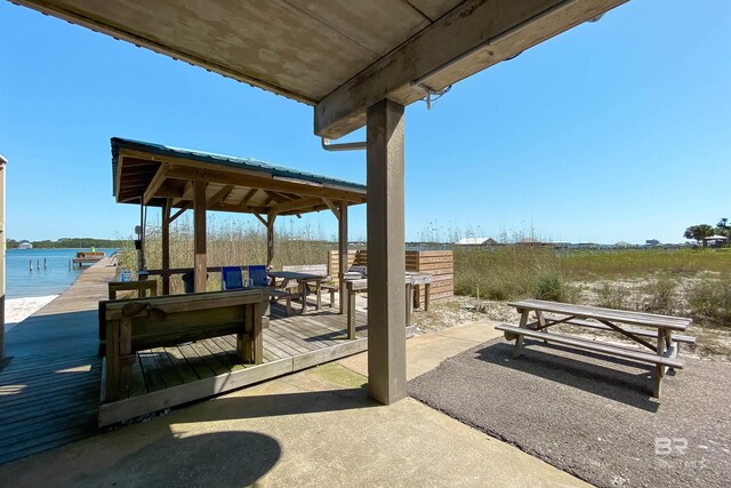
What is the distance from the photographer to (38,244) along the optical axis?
70.6 m

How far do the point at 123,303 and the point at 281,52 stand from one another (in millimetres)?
2284

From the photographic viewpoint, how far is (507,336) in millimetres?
3746

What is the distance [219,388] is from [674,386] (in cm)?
429

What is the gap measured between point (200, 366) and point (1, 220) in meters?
2.88

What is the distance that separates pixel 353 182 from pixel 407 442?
3.96 metres

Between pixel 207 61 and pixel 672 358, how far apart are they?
4.89m

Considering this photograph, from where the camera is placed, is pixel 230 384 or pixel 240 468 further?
pixel 230 384

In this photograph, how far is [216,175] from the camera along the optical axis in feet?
12.8

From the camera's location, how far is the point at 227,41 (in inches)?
84.7

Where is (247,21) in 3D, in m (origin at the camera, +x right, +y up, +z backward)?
(-0.78, 1.47, -1.96)

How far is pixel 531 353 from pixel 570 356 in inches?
16.9

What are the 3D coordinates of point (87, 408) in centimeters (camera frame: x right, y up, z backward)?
(-229, -136, -244)

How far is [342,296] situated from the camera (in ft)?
17.5

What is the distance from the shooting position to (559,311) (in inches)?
138

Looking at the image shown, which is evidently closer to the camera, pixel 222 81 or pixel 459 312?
pixel 222 81

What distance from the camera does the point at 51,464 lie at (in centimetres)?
181

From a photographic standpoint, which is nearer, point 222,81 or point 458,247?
point 222,81

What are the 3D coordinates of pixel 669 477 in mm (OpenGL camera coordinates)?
(1736, -1329, -1689)

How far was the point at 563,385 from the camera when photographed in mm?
2871

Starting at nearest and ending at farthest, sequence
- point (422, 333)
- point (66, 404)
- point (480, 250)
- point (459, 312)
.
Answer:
point (66, 404), point (422, 333), point (459, 312), point (480, 250)

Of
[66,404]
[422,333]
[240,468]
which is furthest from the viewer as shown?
[422,333]

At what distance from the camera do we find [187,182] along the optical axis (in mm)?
4828
